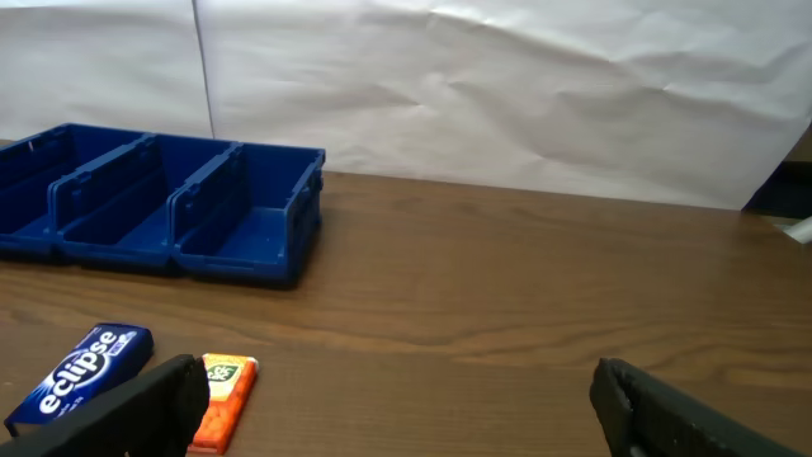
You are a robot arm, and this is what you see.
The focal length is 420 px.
### I need to point straight at the orange box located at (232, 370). How much left/right, how much up/down, in centimetres?
Left 11.5 cm, down 13.5 cm.

### I need to point straight at the blue pack. How much left/right, how much up/down, in centimetres?
Left 19.0 cm, down 12.0 cm.

### Relative to my gripper, is the blue three-compartment tray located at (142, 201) on the left or the right?
Left.

### By how much should the gripper move forward to bring its tips level with the blue three-compartment tray, in centimetres?
32.4 cm.

### How far forward must the end effector still travel before its fingertips draw level with the blue pack, in centimetres?
11.3 cm.

